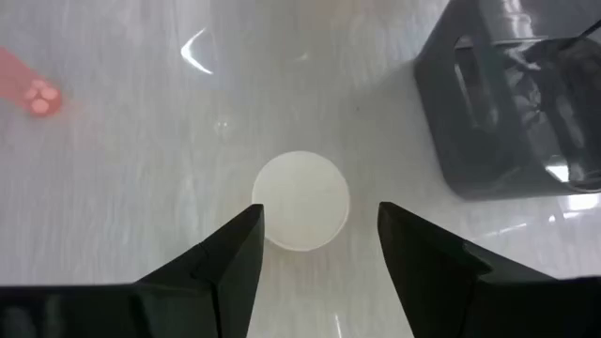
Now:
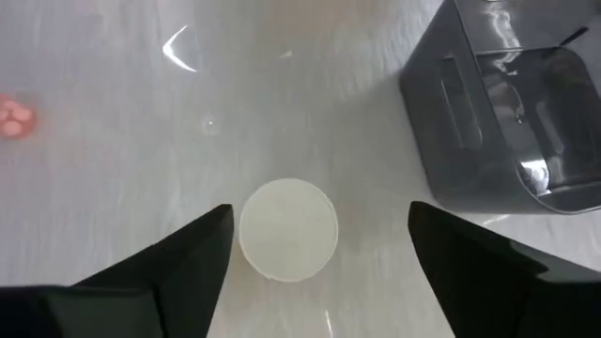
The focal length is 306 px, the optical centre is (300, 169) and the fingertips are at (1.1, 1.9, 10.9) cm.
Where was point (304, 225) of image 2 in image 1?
[317, 196]
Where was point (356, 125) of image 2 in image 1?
[369, 113]
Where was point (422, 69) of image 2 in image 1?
[436, 53]
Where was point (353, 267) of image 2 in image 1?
[364, 248]
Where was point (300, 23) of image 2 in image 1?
[315, 19]
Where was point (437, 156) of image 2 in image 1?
[452, 142]
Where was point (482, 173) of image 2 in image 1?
[500, 155]
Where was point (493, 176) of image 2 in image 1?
[511, 157]
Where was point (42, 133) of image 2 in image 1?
[66, 114]
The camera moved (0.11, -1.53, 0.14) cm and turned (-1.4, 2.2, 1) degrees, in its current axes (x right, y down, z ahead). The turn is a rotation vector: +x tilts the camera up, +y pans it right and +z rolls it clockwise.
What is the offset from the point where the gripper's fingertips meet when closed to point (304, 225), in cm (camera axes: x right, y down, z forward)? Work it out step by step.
Match in image 1: (317, 196)
Lens distortion: small
With the camera's turn undone = (317, 196) rotated by (1.4, -2.2, -1) degrees = (306, 188)
Parallax in y = 188 - 225 = -37 px
Pixels from centre = 188 - 169 = 19 px
Depth = (focal length · move down - pixels from centre · move ahead) / parallax = (306 · (-1.53) - 19 · 0.14) / (-37) = (-468.18 - 2.66) / (-37) = -470.84 / (-37) = 12.7 cm
Right of the camera = (x - centre x) · depth / focal length = (304 - 300) · 12.7 / 306 = 0.2 cm
Down from the camera = (y - centre y) · depth / focal length = (225 - 169) · 12.7 / 306 = 2.3 cm
Offset = (right, down, depth) - fingertips = (0.2, 2.3, 12.7) - (1.1, 1.9, 10.9) = (-0.9, 0.4, 1.8) cm
Between the fingers? maybe
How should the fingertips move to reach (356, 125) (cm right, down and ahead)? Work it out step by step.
Match in image 1: (369, 113)
Lens distortion: small
With the camera's turn undone = (369, 113) rotated by (1.4, -2.2, -1) degrees = (356, 105)
Parallax in y = 105 - 125 = -20 px
Pixels from centre = 105 - 169 = -64 px
Depth = (focal length · move down - pixels from centre · move ahead) / parallax = (306 · (-1.53) - (-64) · 0.14) / (-20) = (-468.18 - (-8.96)) / (-20) = -459.22 / (-20) = 23.0 cm
Right of the camera = (x - centre x) · depth / focal length = (356 - 300) · 23.0 / 306 = 4.2 cm
Down from the camera = (y - centre y) · depth / focal length = (125 - 169) · 23.0 / 306 = -3.3 cm
Offset = (right, down, depth) - fingertips = (4.2, -3.3, 23.0) - (1.1, 1.9, 10.9) = (3.1, -5.2, 12.1) cm
Between the fingers? no
